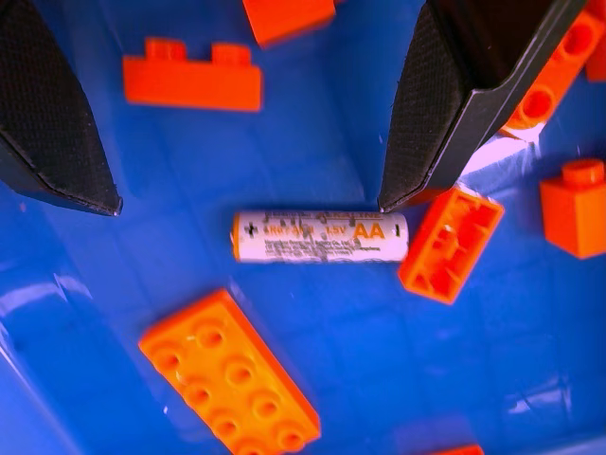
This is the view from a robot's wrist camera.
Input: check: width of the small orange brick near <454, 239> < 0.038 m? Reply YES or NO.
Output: YES
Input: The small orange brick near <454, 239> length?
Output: 0.033 m
